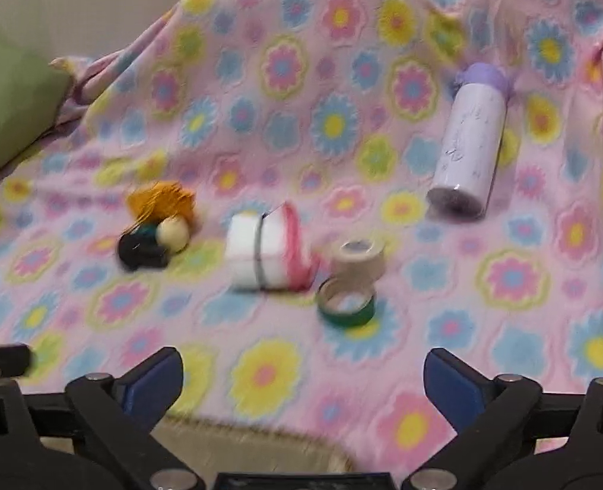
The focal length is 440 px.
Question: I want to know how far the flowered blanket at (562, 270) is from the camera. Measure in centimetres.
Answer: I'd say 35.0 cm.

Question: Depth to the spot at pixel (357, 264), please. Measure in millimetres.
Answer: Depth: 374 mm.

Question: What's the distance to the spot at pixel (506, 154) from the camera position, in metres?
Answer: The camera is 0.464 m from the spot at pixel (506, 154).

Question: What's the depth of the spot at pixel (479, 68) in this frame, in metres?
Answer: Close to 0.468 m.

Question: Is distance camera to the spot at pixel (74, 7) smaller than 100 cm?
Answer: Yep.

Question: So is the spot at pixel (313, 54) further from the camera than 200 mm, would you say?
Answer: Yep.

